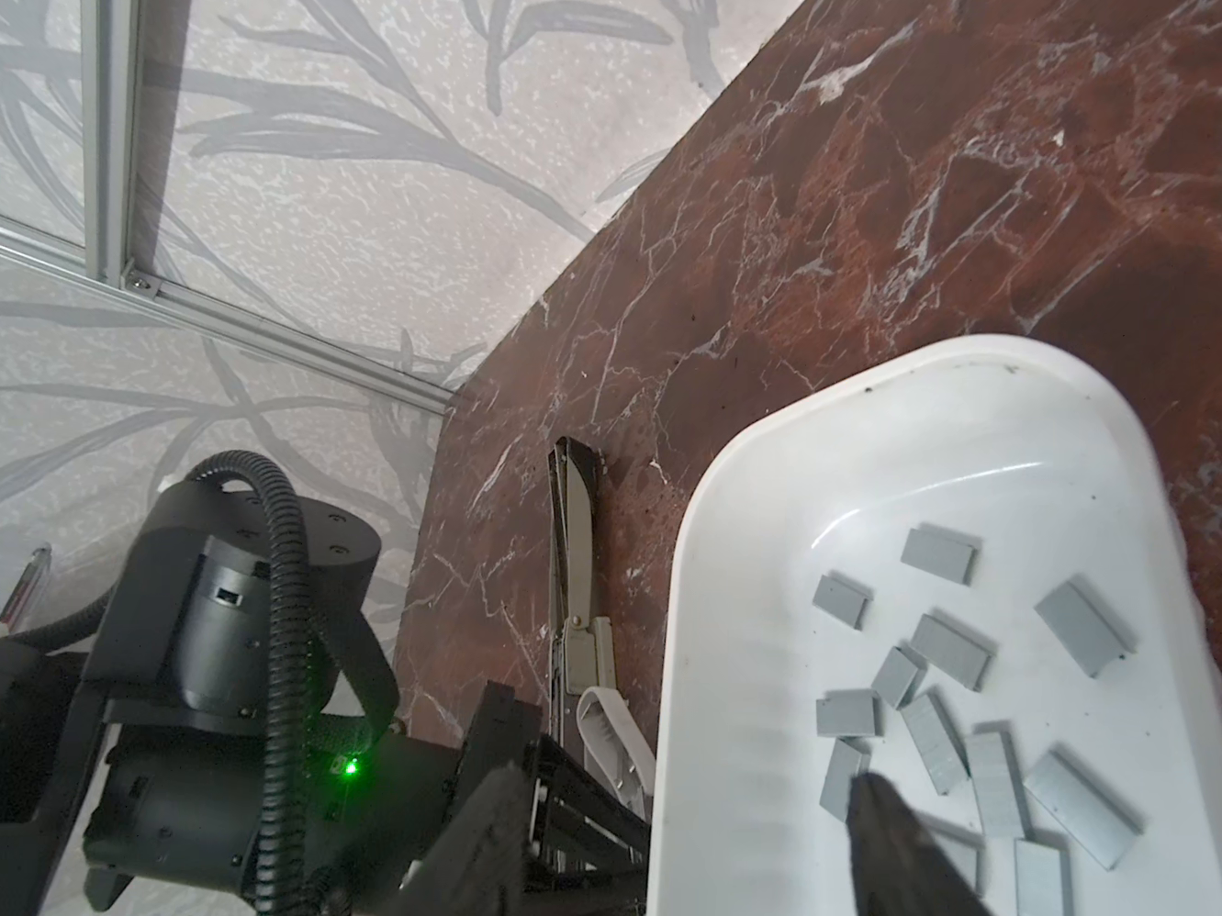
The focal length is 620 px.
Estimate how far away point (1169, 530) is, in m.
0.12
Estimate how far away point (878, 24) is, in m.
0.36
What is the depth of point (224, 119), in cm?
56.9
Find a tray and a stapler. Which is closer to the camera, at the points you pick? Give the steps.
Tray: pixel (734, 653), depth: about 24.7 cm
Stapler: pixel (576, 558), depth: about 41.3 cm
Depths: 24.7 < 41.3
Closer to the camera: tray
